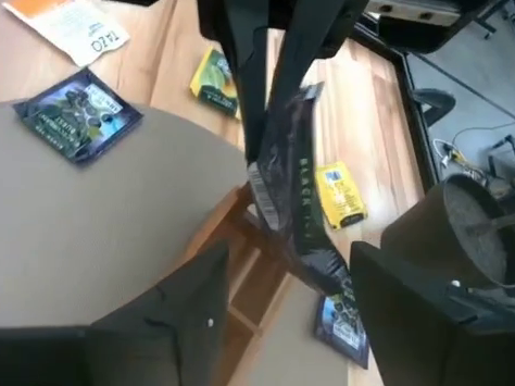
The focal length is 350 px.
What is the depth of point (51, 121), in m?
0.269
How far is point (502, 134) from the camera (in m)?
3.137
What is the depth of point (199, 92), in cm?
36.5
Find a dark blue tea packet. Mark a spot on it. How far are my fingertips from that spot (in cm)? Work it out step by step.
Where the fingertips would meet: at (296, 255), depth ≈ 10.9 cm
Dark blue tea packet: at (76, 113), depth ≈ 28.1 cm
Ahead = object depth - fingertip depth = 28.1 - 10.9 = 17.2 cm
Right of the fingertips ≈ -15.9 cm
Down from the fingertips ≈ -8.4 cm
Distance = √(ahead² + right² + down²) = √(17.2² + (-15.9)² + (-8.4)²) = 24.9 cm
